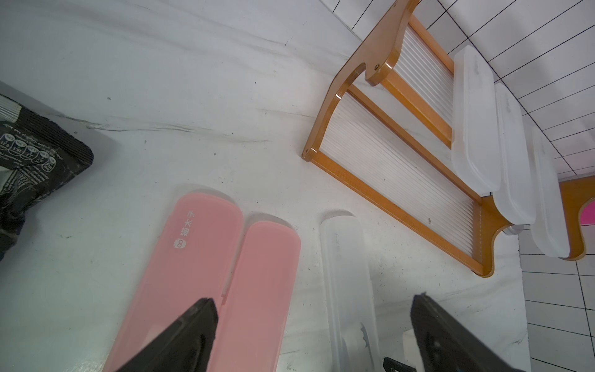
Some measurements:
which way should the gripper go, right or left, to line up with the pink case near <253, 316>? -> Left
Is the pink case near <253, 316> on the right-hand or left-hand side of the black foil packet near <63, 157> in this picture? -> Right
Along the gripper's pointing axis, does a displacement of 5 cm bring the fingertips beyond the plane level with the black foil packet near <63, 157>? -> No
